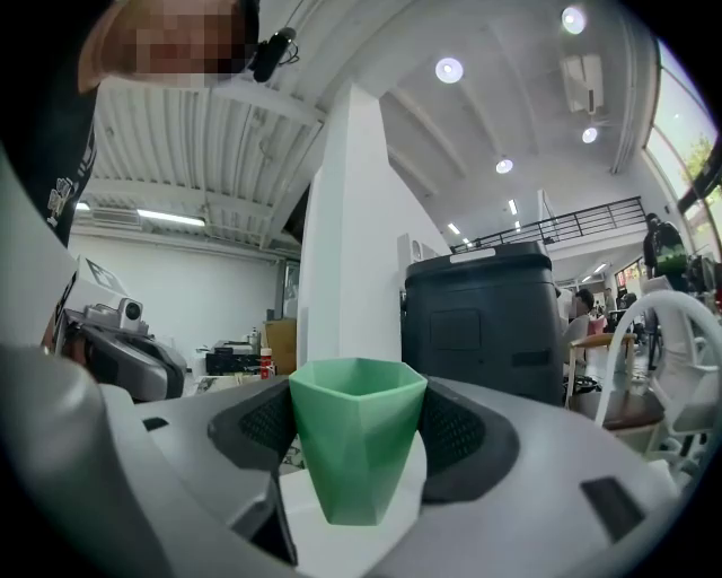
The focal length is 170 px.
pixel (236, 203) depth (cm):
206.0
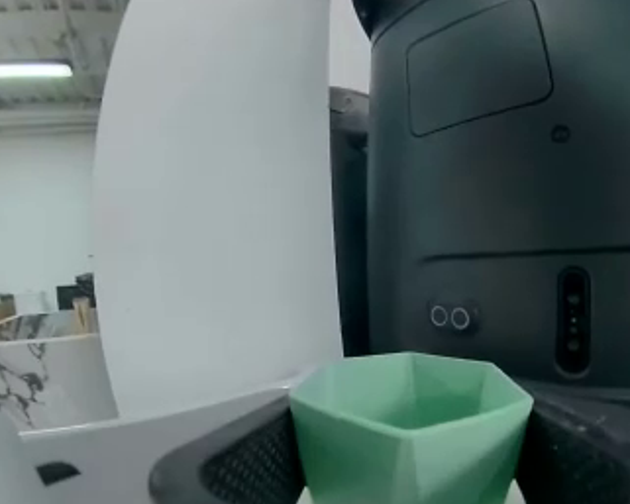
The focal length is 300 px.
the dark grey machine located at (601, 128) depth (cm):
14.5
